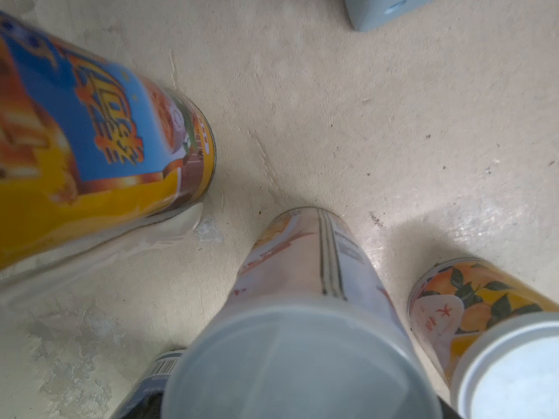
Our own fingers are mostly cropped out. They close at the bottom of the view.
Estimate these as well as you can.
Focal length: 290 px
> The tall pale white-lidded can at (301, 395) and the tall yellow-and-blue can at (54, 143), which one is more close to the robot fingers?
tall pale white-lidded can
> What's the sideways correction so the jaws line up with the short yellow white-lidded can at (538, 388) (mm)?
right: 92
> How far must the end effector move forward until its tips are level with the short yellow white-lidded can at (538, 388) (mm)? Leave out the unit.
11
